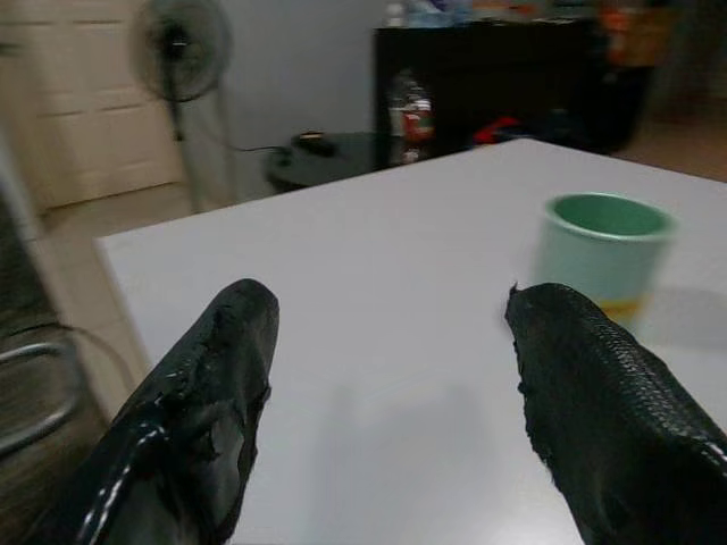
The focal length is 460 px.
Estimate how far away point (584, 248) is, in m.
0.29
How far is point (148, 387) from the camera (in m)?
0.06
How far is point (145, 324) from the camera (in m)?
0.36
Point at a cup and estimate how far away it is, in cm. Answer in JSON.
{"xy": [598, 251], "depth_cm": 28.7}
